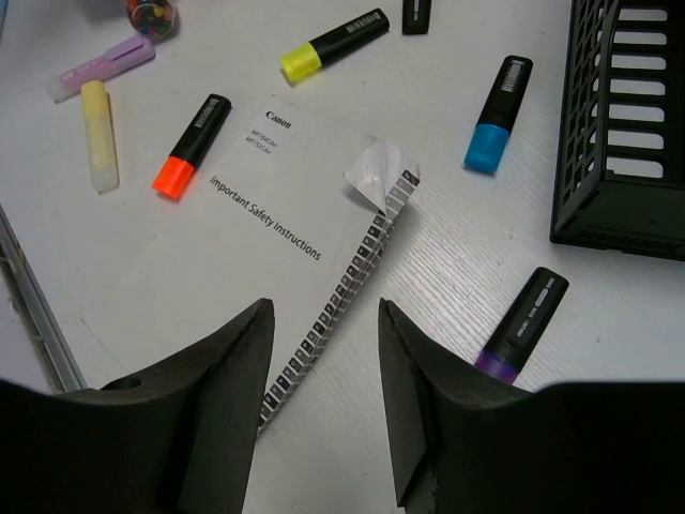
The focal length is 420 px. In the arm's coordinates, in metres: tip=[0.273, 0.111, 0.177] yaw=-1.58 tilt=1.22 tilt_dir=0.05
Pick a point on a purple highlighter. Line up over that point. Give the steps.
Purple highlighter: at (503, 358)
Spot straight below the gripper: (370, 359)
Error right in the image ≈ 0.090 m
Error up in the image ≈ -0.002 m
Image right, in the arm's axes = (cos(yaw), sin(yaw)) = (cos(-1.58), sin(-1.58)) = (-0.009, -1.000)
Image up, in the arm's axes = (-sin(yaw), cos(yaw)) = (1.000, -0.009)
Move = error right × image right + error up × image up = 0.090 × (-0.009, -1.000) + (-0.002) × (1.000, -0.009) = (-0.003, -0.090) m
New position = tip + move = (0.273, 0.111) + (-0.003, -0.090) = (0.270, 0.021) m
Distance to move = √((-0.003)² + (-0.090)²) = 0.090 m
Lined up to begin with (within 0.02 m)? 0.090 ≥ 0.02, so no
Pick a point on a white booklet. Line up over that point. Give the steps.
White booklet: at (286, 224)
Spot straight below the gripper: (370, 359)
Error right in the image ≈ -0.064 m
Error up in the image ≈ 0.104 m
Image right, in the arm's axes = (cos(yaw), sin(yaw)) = (cos(-1.58), sin(-1.58)) = (-0.009, -1.000)
Image up, in the arm's axes = (-sin(yaw), cos(yaw)) = (1.000, -0.009)
Move = error right × image right + error up × image up = -0.064 × (-0.009, -1.000) + 0.104 × (1.000, -0.009) = (0.105, 0.063) m
New position = tip + move = (0.273, 0.111) + (0.105, 0.063) = (0.378, 0.174) m
Distance to move = √(0.105² + 0.063²) = 0.122 m
Lined up to begin with (within 0.02 m)? 0.122 ≥ 0.02, so no
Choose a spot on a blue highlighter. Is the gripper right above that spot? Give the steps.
Blue highlighter: at (500, 111)
Spot straight below the gripper: (370, 359)
Error right in the image ≈ 0.107 m
Error up in the image ≈ 0.188 m
Image right, in the arm's axes = (cos(yaw), sin(yaw)) = (cos(-1.58), sin(-1.58)) = (-0.009, -1.000)
Image up, in the arm's axes = (-sin(yaw), cos(yaw)) = (1.000, -0.009)
Move = error right × image right + error up × image up = 0.107 × (-0.009, -1.000) + 0.188 × (1.000, -0.009) = (0.187, -0.109) m
New position = tip + move = (0.273, 0.111) + (0.187, -0.109) = (0.460, 0.002) m
Distance to move = √(0.187² + (-0.109)²) = 0.216 m
Lined up (within 0.02 m)? 0.216 ≥ 0.02, so no
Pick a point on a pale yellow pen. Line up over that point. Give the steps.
Pale yellow pen: at (93, 93)
Spot straight below the gripper: (370, 359)
Error right in the image ≈ -0.267 m
Error up in the image ≈ 0.256 m
Image right, in the arm's axes = (cos(yaw), sin(yaw)) = (cos(-1.58), sin(-1.58)) = (-0.009, -1.000)
Image up, in the arm's axes = (-sin(yaw), cos(yaw)) = (1.000, -0.009)
Move = error right × image right + error up × image up = -0.267 × (-0.009, -1.000) + 0.256 × (1.000, -0.009) = (0.258, 0.265) m
New position = tip + move = (0.273, 0.111) + (0.258, 0.265) = (0.531, 0.376) m
Distance to move = √(0.258² + 0.265²) = 0.370 m
Lined up to begin with (within 0.02 m)? 0.370 ≥ 0.02, so no
